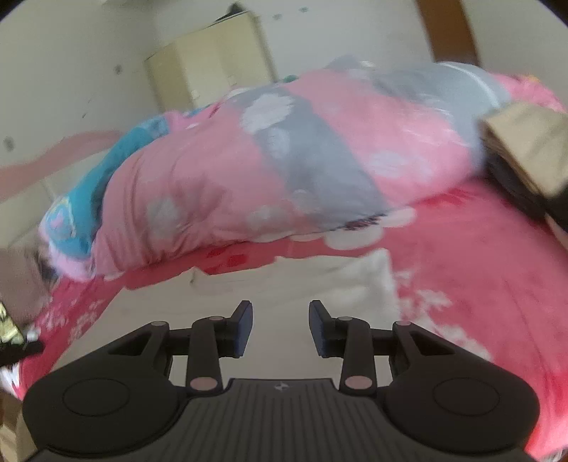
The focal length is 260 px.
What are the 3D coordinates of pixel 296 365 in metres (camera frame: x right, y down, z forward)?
(0.013, 0.116, 0.233)

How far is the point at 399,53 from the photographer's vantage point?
1893 mm

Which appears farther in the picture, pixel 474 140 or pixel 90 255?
pixel 90 255

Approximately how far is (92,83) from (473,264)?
2208 mm

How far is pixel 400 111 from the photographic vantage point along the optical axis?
1.312 ft

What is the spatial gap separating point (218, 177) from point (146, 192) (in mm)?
157

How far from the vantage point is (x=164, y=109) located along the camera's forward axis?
210.8 centimetres

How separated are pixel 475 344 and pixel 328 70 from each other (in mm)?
687

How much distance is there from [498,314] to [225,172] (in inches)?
17.51

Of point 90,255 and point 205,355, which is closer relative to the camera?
point 205,355

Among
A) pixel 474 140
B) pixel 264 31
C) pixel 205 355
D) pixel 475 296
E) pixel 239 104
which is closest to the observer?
pixel 205 355

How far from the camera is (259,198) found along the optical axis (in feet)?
1.493

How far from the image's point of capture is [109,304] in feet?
1.504

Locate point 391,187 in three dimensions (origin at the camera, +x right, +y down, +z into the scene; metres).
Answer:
(0.184, -0.092, 0.417)

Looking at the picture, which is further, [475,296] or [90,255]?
[90,255]

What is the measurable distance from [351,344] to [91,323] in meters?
0.525

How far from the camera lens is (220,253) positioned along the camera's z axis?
528 millimetres

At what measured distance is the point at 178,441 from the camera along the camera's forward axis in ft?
0.123

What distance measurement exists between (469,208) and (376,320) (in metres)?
0.331

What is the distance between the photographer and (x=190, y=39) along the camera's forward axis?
169.6 centimetres

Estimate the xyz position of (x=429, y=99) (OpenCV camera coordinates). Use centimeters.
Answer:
(27.2, -26.4, 38.6)

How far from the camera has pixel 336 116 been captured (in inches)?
16.79

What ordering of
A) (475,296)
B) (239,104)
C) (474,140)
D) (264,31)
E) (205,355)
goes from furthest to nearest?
(264,31) → (239,104) → (474,140) → (475,296) → (205,355)
